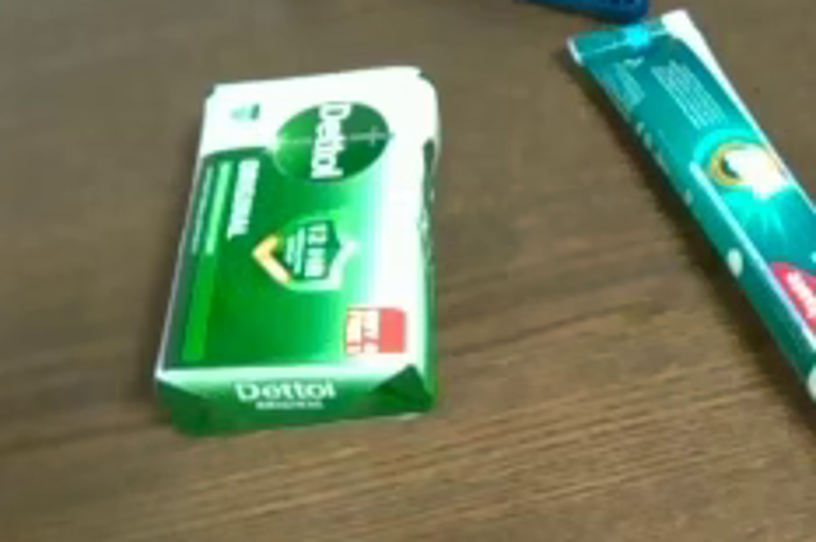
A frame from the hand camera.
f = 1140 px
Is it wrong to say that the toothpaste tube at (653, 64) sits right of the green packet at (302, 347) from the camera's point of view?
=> no
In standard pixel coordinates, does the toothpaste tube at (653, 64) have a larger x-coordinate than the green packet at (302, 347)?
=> yes
